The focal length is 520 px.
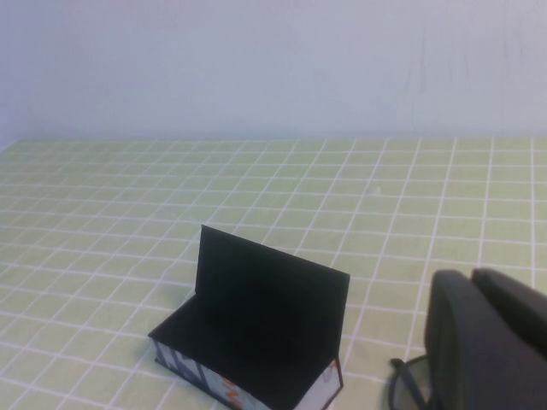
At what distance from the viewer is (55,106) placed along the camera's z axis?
98.8 cm

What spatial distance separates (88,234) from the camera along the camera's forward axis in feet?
2.346

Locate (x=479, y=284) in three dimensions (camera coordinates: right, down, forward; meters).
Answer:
(0.042, 0.014, 0.107)

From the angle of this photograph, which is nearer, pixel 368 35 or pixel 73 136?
pixel 368 35

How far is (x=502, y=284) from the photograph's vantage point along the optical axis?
107 mm

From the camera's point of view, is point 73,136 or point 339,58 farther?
point 73,136

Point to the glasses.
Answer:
[406,385]

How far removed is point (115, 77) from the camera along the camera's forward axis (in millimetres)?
901

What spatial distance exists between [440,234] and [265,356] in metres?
0.265

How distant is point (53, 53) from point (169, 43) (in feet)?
0.781

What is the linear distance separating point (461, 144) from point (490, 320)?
70.1 cm

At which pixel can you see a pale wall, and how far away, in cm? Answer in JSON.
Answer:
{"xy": [273, 69], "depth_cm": 79.1}

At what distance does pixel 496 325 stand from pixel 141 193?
0.737 metres

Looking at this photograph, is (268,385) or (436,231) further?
(436,231)

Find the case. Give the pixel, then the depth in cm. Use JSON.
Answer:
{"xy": [266, 325], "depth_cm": 44.4}

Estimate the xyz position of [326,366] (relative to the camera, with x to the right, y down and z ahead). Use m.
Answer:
(0.043, 0.118, 0.408)

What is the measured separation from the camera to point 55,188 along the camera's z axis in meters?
0.858

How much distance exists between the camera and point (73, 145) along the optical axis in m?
1.001

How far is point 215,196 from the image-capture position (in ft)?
2.411

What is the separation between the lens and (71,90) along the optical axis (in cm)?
95.2
